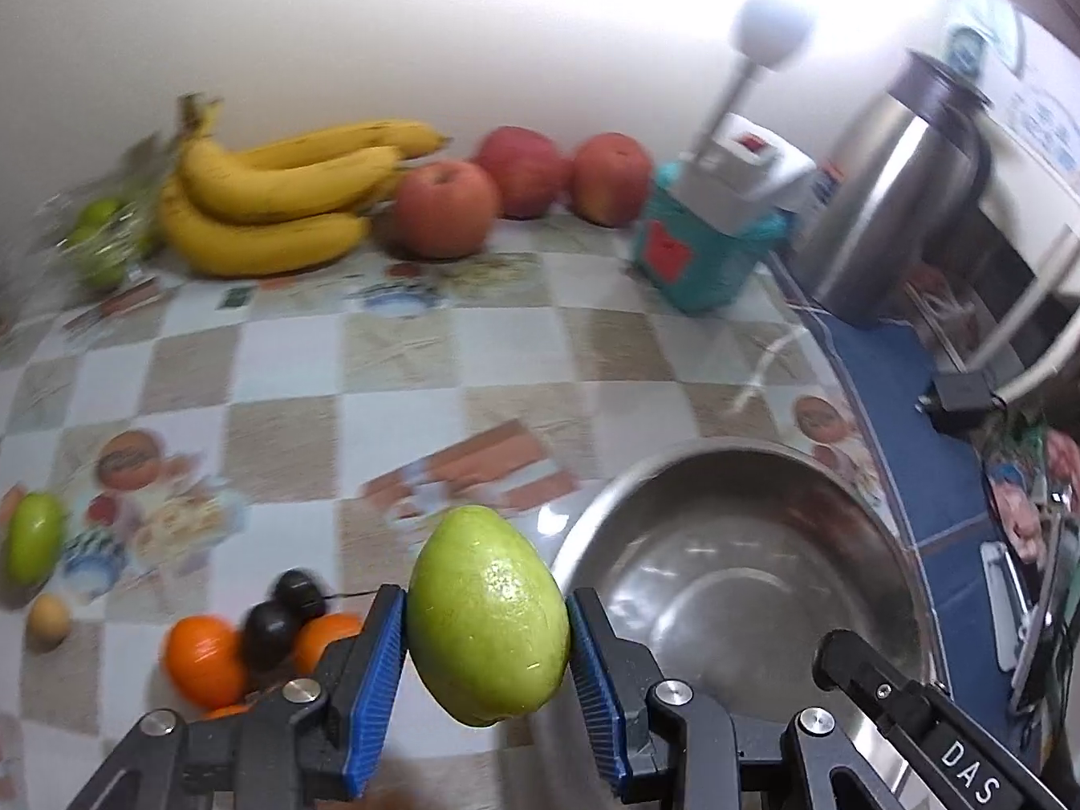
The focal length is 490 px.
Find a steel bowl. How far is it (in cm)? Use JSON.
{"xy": [754, 586], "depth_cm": 22.6}
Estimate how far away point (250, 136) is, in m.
0.32
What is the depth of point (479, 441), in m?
0.25
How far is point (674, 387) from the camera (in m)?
0.28
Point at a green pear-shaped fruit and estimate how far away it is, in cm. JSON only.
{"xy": [485, 594], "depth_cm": 10.2}
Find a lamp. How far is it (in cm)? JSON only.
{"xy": [714, 241], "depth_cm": 25.7}
